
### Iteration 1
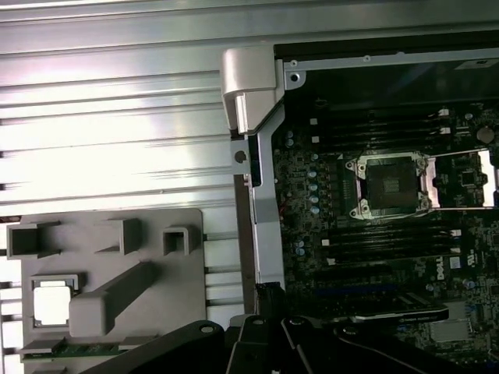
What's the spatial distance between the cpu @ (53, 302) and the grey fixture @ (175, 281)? approximately 5.5 inches
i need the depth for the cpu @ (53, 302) approximately 13.8 inches
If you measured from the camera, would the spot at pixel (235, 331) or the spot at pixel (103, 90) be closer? the spot at pixel (235, 331)

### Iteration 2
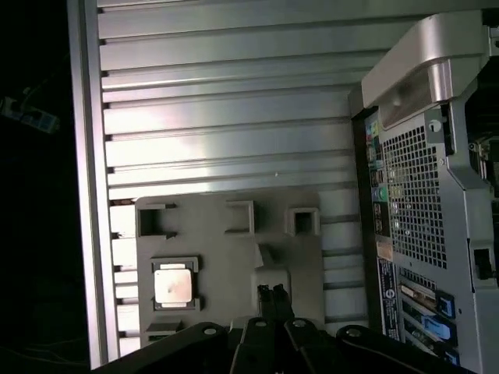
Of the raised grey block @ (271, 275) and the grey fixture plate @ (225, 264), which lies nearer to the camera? the raised grey block
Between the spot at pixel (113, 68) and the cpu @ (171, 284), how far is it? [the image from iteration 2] approximately 10.6 inches
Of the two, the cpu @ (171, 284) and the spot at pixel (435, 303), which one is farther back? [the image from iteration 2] the cpu @ (171, 284)
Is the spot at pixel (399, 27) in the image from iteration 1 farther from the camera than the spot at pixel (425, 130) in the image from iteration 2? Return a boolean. true
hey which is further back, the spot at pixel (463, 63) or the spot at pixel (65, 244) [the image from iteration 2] the spot at pixel (65, 244)
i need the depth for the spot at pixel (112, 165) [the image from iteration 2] approximately 14.8 inches
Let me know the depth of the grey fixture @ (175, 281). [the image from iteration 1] approximately 14.5 inches
